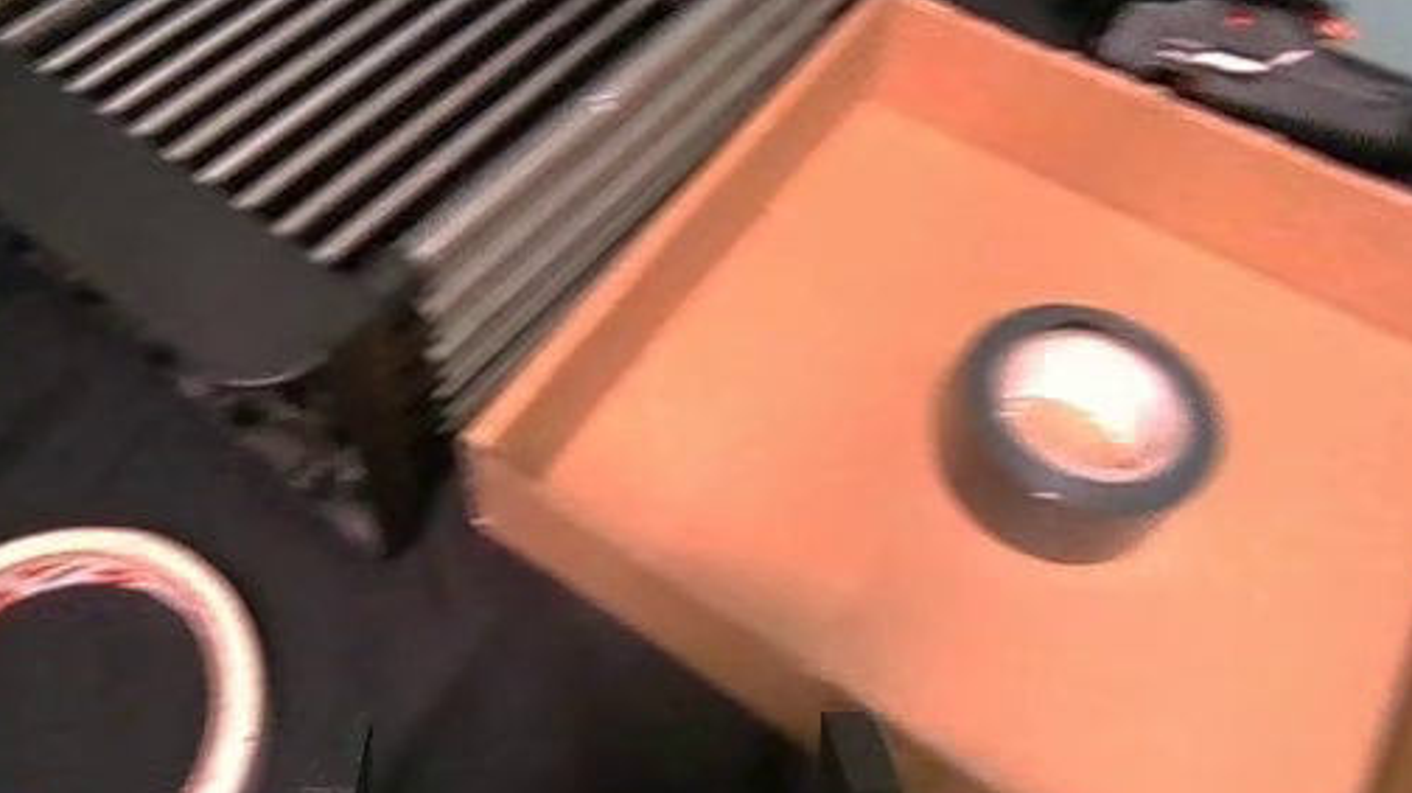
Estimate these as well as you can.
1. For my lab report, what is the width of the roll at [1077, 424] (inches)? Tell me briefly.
The true width of the roll at [1077, 424] is 2.3 in.
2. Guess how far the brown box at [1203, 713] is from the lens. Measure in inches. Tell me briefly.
The brown box at [1203, 713] has a depth from the camera of 9.5 in.
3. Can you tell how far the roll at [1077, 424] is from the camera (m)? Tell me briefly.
From the lens, the roll at [1077, 424] is about 0.284 m away.
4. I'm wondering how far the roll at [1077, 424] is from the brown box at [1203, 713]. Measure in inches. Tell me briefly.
The 3D distance between the brown box at [1203, 713] and the roll at [1077, 424] comes to 3.0 in.
